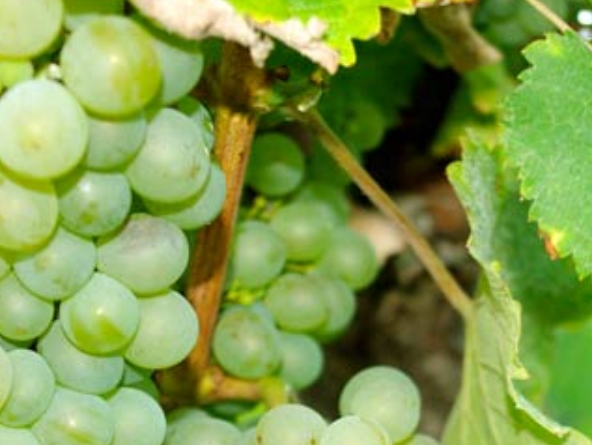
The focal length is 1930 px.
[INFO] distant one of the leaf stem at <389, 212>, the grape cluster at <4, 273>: The leaf stem.
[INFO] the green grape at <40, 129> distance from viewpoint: 27 centimetres.
